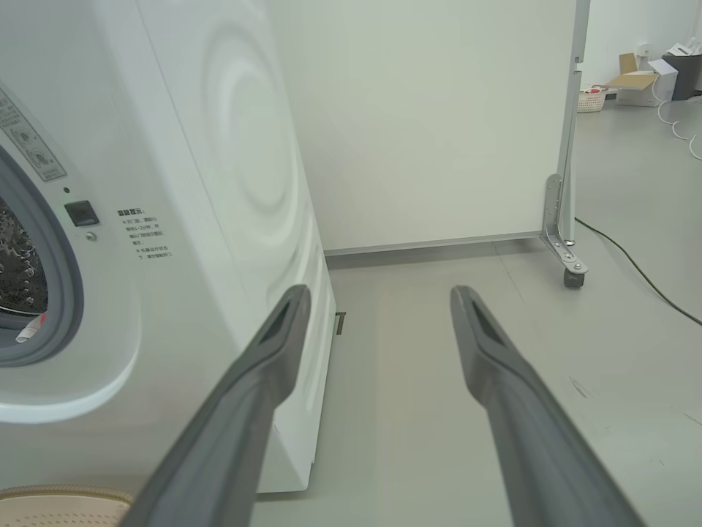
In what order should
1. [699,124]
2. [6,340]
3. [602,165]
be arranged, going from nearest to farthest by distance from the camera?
[6,340]
[602,165]
[699,124]

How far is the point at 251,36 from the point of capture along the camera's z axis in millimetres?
496

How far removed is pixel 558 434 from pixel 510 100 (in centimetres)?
88.4

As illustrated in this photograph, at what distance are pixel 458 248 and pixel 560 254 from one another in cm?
29.1

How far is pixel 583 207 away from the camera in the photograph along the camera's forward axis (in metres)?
1.208

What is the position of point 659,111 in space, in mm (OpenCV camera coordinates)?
(2091, -1036, 2387)

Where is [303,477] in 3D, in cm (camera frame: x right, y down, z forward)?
(-7.0, 30.3, 48.9)

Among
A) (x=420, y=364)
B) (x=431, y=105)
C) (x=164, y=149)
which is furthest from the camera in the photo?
(x=431, y=105)

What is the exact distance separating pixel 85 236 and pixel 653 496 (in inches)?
28.69

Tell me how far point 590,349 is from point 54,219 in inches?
32.66

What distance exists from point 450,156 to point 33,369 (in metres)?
0.833

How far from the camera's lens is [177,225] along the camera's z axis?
294 mm

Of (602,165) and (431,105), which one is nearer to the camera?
(431,105)

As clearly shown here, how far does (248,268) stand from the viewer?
39.8 centimetres

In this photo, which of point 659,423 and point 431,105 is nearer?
point 659,423

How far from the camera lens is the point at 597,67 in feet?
9.766

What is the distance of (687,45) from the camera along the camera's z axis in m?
2.806

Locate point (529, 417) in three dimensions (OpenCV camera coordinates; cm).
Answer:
(3.4, 3.0, 6.6)

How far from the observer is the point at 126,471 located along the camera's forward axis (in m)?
0.481

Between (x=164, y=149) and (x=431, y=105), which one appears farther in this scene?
(x=431, y=105)

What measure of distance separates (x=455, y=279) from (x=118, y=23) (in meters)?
0.835

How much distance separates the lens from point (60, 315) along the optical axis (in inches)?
14.30

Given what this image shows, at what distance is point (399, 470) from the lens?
529 millimetres
